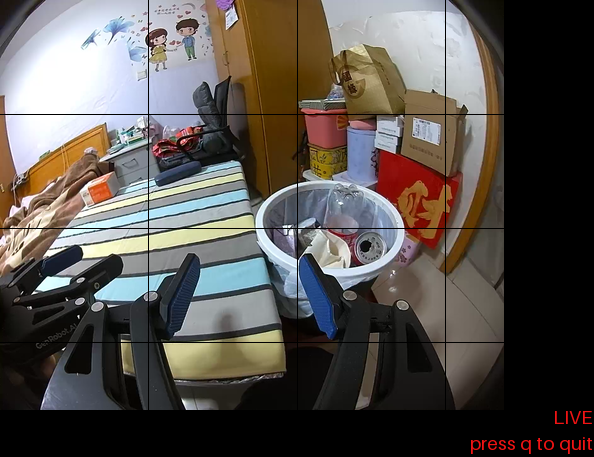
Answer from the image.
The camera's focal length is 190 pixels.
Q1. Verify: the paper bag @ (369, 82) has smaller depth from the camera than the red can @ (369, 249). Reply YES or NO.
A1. NO

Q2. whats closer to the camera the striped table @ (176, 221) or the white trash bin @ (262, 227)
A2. white trash bin

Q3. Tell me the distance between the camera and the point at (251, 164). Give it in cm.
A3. 122.7

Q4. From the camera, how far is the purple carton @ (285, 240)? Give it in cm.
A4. 32.1

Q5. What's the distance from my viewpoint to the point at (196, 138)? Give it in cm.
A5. 100.4

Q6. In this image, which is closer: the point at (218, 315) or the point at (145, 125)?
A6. point at (218, 315)

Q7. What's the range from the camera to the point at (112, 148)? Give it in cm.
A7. 110.1

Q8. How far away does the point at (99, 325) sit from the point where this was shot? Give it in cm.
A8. 4.9

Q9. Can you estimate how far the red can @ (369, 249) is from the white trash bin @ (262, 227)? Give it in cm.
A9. 15.5

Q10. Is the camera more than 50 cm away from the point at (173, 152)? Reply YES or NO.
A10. YES

